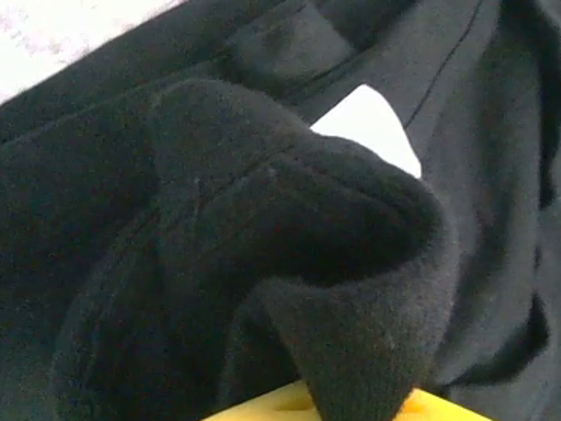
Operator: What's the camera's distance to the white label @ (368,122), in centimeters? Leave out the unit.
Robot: 13.5
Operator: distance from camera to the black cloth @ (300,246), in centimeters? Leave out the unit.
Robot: 8.8
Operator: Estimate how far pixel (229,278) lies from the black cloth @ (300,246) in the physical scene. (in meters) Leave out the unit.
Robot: 0.016
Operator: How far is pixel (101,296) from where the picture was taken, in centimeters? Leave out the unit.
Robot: 11.6
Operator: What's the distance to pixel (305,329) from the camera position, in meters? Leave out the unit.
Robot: 0.069
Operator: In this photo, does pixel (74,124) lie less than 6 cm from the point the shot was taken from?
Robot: No.
